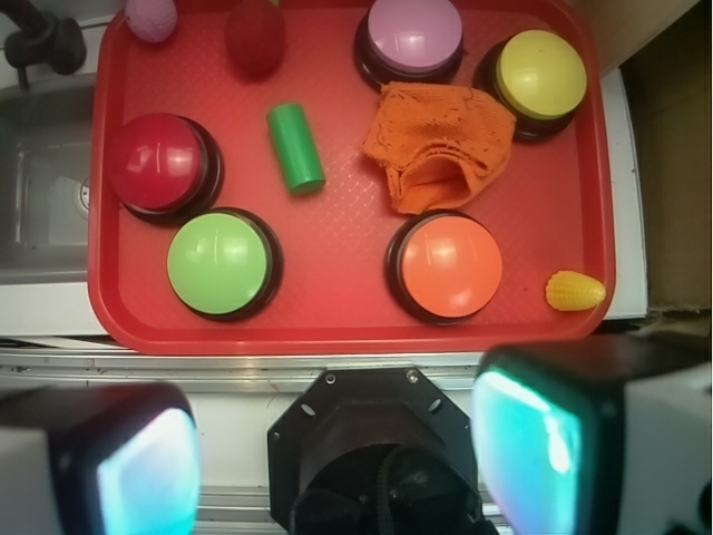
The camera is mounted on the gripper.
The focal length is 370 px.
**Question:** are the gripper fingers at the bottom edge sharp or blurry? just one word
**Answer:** blurry

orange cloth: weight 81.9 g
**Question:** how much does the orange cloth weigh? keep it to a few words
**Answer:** 81.9 g

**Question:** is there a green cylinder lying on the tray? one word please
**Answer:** yes

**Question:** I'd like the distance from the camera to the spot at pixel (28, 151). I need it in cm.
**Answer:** about 28.7 centimeters

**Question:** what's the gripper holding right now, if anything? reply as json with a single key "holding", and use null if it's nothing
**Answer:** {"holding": null}

